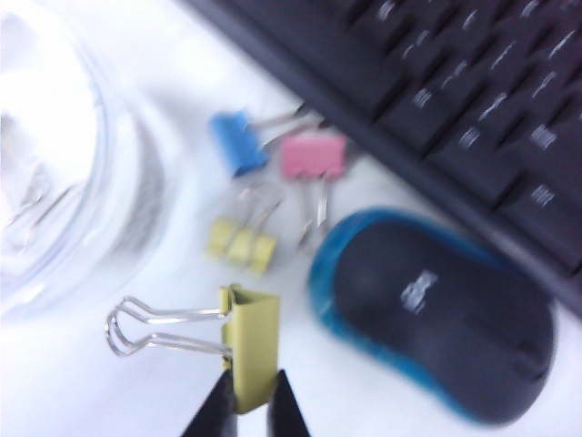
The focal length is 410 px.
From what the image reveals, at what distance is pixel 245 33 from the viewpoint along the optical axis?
0.171 m

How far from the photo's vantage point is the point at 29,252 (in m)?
0.163

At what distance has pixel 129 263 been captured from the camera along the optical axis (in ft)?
0.544

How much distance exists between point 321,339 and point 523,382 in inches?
2.89

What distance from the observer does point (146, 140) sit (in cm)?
17.4

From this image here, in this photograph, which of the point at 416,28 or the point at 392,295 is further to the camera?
the point at 416,28

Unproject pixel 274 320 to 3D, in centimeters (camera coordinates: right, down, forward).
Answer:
(-0.5, 2.5, 10.1)

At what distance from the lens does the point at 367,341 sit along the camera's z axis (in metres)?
0.139

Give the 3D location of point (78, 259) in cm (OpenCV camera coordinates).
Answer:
(-8.6, 1.7, 16.5)

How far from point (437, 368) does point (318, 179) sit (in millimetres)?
85

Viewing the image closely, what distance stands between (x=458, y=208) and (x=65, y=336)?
161mm

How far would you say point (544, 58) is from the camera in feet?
0.539

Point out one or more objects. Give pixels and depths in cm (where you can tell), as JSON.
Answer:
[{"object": "pale-yellow clip", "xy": [248, 350], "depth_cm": 9.5}, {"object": "blue clip", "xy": [235, 141], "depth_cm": 16.8}, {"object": "pink clip", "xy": [313, 156], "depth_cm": 17.1}, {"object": "round transparent plastic box", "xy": [65, 154]}]

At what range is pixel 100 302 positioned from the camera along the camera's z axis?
163 millimetres

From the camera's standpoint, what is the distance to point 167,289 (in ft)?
0.543

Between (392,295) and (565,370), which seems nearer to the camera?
(392,295)

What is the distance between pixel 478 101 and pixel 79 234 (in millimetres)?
167
